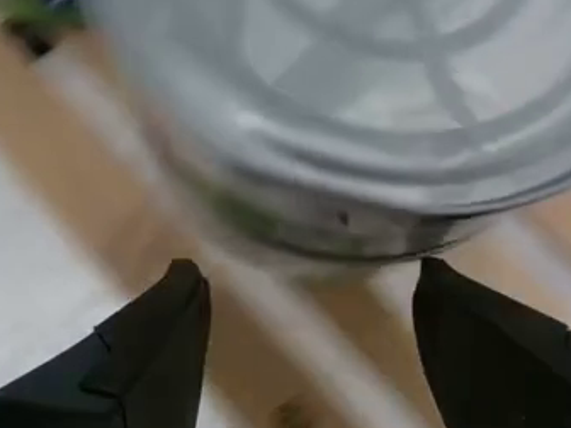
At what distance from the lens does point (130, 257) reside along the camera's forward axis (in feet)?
0.40

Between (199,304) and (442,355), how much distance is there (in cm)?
4.1

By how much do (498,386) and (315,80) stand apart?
4.8 centimetres

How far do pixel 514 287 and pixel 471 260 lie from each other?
1.1 centimetres

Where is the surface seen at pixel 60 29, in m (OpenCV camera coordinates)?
(-0.056, -0.046, 0.132)

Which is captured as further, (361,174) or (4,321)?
(4,321)

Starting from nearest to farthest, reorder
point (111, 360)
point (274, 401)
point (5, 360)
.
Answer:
point (111, 360) → point (274, 401) → point (5, 360)

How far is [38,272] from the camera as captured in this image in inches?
11.30

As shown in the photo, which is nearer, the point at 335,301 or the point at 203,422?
the point at 335,301

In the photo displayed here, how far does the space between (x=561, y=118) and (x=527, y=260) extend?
0.07 m

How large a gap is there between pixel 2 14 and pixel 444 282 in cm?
11.8

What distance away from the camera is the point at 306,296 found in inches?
4.98

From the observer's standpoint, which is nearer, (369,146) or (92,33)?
(369,146)

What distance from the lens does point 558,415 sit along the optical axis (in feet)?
0.21

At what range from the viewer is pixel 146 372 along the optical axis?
0.218ft

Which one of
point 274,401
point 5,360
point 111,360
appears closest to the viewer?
point 111,360

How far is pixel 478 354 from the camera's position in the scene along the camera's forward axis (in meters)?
0.08

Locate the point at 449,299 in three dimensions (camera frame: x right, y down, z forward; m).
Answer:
(0.026, 0.013, 0.089)

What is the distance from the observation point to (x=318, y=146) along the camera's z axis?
0.07m

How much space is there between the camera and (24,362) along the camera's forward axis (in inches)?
10.87

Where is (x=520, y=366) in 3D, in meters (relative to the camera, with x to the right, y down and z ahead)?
(0.029, 0.019, 0.070)

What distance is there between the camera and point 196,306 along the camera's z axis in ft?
0.29
